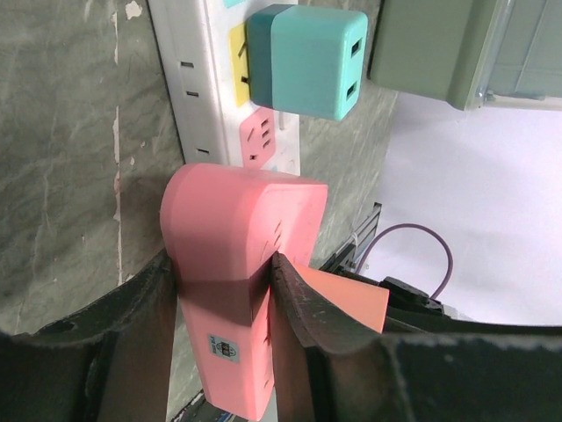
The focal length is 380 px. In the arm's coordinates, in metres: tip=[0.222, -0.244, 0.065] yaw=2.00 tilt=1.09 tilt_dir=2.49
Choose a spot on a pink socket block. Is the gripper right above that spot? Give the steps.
Pink socket block: pixel (239, 213)
Going straight down, the gripper lands at: (124, 222)
Offset right in the image ~ -0.021 m (measured in the arm's xy plane; from this camera angle, the point appears right of the landing spot)
Offset up in the image ~ 0.033 m
Image right, in the arm's axes = (cos(yaw), sin(yaw)) = (cos(2.00), sin(2.00)) = (-0.416, 0.909)
Image up, in the arm's axes = (-sin(yaw), cos(yaw)) = (-0.909, -0.416)
Move = offset right * image right + offset up * image up = -0.021 * (-0.416, 0.909) + 0.033 * (-0.909, -0.416) = (-0.021, -0.033) m
Goal = tip + move = (0.222, -0.244) + (-0.021, -0.033) = (0.201, -0.277) m
Length of the move = sqrt((-0.021)**2 + (-0.033)**2) = 0.039 m
Lined up (within 0.02 m)? 0.039 >= 0.02, so no
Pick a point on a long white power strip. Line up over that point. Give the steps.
Long white power strip: pixel (234, 134)
Going straight down, the gripper lands at: (124, 222)
Offset right in the image ~ 0.043 m
Offset up in the image ~ 0.036 m
Image right, in the arm's axes = (cos(yaw), sin(yaw)) = (cos(2.00), sin(2.00)) = (-0.416, 0.909)
Image up, in the arm's axes = (-sin(yaw), cos(yaw)) = (-0.909, -0.416)
Move = offset right * image right + offset up * image up = 0.043 * (-0.416, 0.909) + 0.036 * (-0.909, -0.416) = (-0.051, 0.024) m
Goal = tip + move = (0.222, -0.244) + (-0.051, 0.024) = (0.171, -0.220) m
Length of the move = sqrt((-0.051)**2 + 0.024**2) = 0.056 m
Lined up before the move (within 0.02 m)? 0.056 >= 0.02, so no
